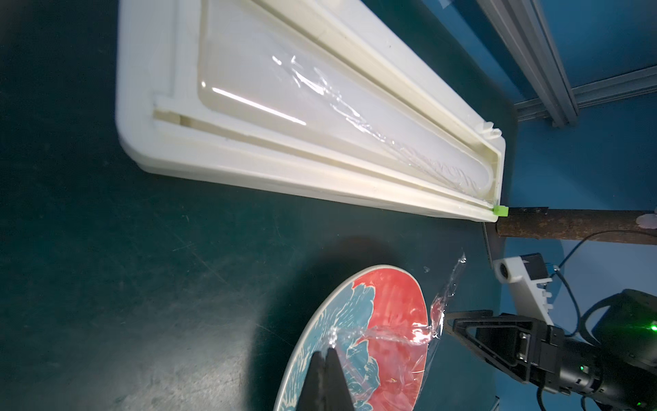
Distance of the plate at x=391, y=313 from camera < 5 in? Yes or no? no
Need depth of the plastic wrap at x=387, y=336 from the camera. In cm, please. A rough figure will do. 25 cm
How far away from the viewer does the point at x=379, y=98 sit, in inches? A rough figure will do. 6 in
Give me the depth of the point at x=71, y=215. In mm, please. 111 mm
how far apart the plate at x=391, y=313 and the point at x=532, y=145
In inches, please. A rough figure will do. 23 in
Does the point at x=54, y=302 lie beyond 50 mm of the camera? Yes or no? yes
